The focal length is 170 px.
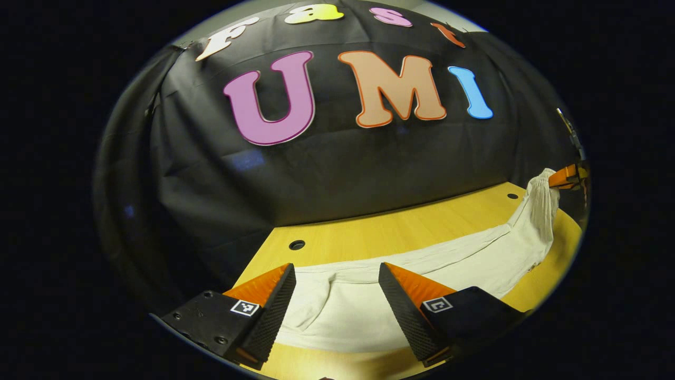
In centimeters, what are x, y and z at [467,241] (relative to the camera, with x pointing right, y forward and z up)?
(31.2, 30.2, -13.2)

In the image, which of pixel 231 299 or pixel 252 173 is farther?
pixel 252 173

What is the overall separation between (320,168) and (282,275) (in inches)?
15.88

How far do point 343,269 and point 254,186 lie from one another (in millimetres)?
383

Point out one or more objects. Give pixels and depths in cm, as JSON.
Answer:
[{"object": "yellow tabletop", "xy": [390, 227], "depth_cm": 47.7}]

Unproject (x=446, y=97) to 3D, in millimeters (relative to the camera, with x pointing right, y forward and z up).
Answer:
(386, 413, 388)

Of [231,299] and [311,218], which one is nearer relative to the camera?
[231,299]

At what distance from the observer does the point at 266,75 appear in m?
0.341

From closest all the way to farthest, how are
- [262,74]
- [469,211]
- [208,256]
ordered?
[262,74], [469,211], [208,256]

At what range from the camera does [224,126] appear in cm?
39.2

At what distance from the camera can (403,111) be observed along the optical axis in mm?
431

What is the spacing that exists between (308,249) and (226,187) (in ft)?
1.146

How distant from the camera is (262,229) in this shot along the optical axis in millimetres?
558

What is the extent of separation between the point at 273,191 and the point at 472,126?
0.782 metres

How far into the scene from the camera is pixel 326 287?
29.1 cm

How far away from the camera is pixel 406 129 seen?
45.6cm

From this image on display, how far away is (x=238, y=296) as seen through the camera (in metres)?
0.074

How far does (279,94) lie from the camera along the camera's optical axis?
37.7 centimetres
